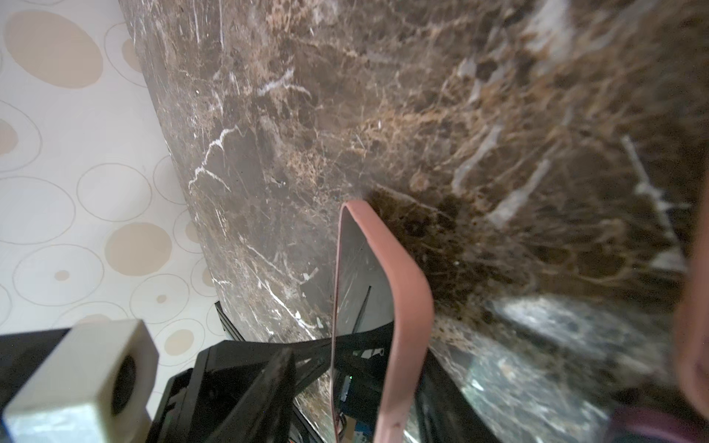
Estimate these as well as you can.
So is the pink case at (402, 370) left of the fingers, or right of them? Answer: Right.
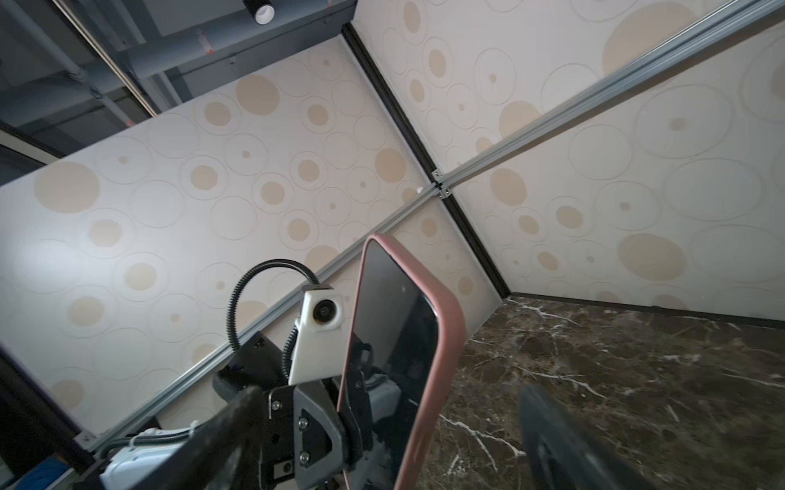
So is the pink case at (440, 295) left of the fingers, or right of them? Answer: Right.
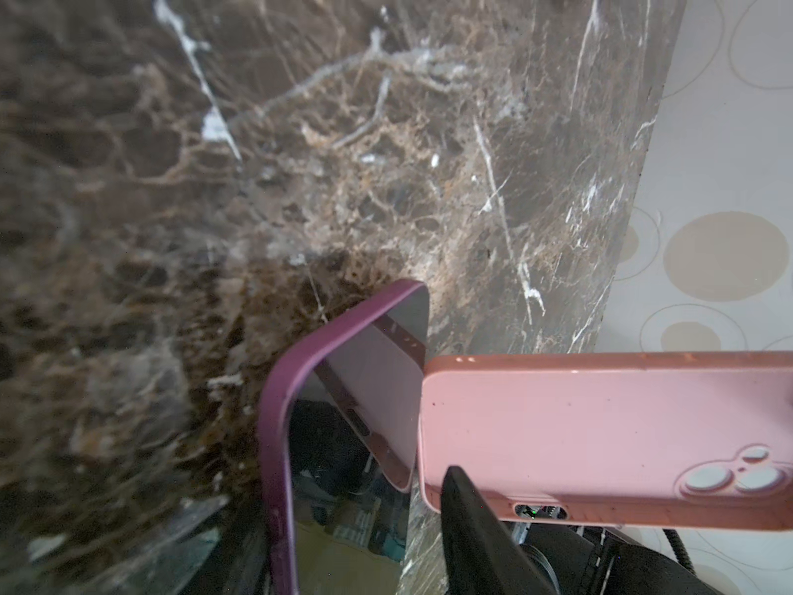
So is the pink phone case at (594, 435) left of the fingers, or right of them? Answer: Right.
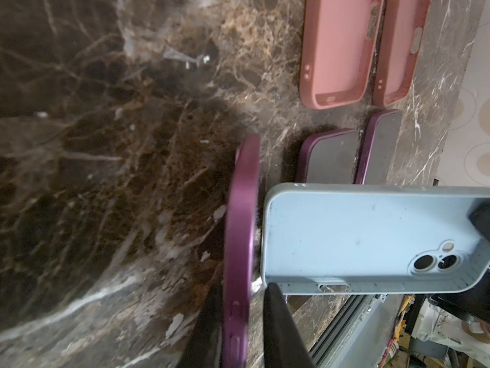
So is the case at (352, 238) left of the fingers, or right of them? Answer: Right.
